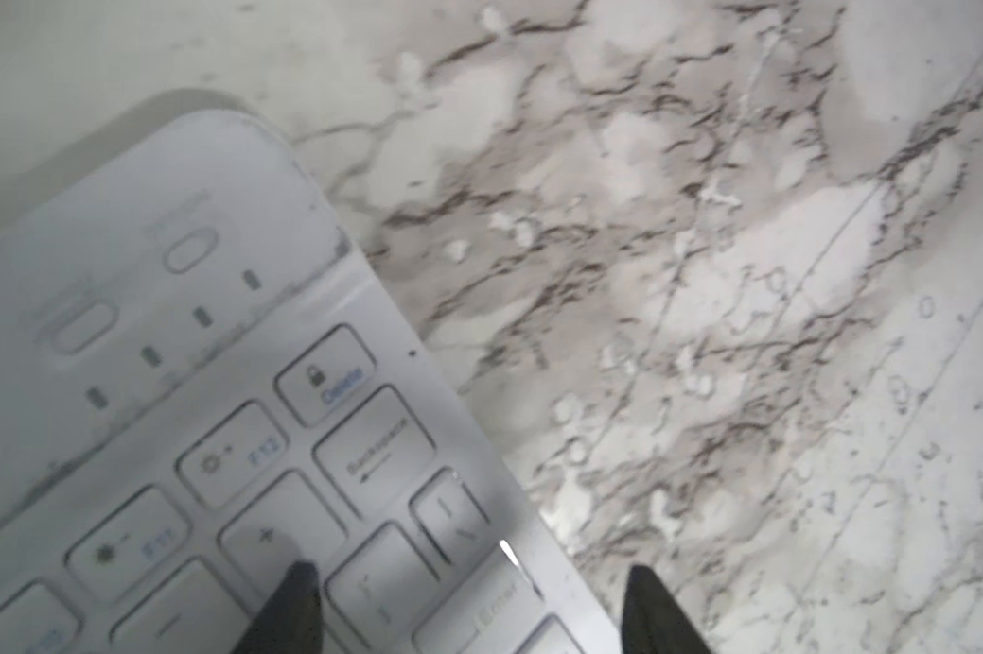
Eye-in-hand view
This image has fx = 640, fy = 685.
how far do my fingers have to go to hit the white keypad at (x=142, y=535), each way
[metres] 0.041 left, 0.020 up, 0.006 back
